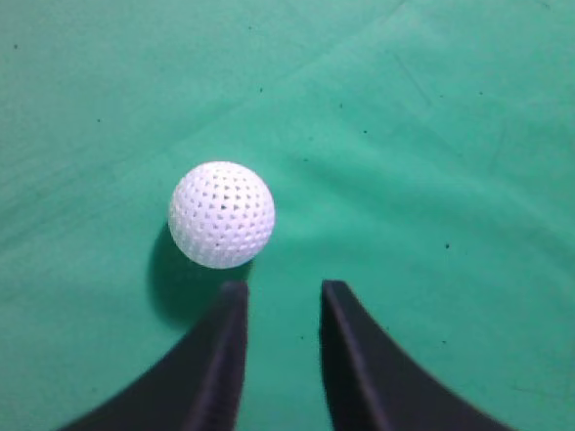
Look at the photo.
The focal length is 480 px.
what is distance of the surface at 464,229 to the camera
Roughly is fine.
approximately 224 millimeters
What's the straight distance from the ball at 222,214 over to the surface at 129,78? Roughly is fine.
approximately 81 millimeters
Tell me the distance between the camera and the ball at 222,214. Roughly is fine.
approximately 165 millimeters
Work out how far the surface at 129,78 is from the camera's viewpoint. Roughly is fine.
approximately 201 millimeters
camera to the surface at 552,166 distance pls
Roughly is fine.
approximately 234 millimeters
